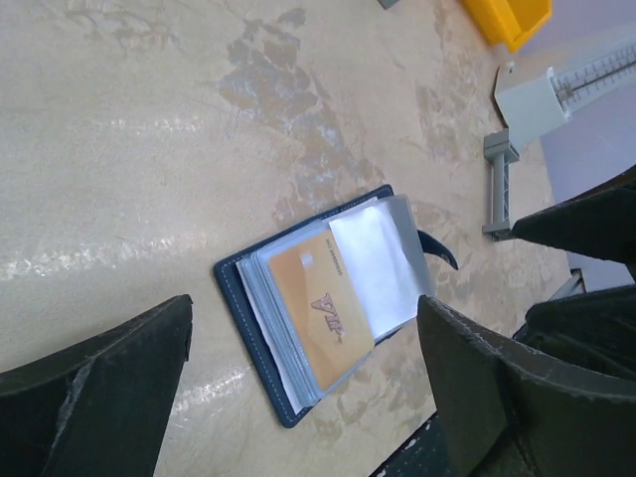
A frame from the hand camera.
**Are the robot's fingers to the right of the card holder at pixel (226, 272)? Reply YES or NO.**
YES

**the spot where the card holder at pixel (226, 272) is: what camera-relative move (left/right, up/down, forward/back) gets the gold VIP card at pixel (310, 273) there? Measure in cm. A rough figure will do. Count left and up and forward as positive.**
[+4, +0, -3]

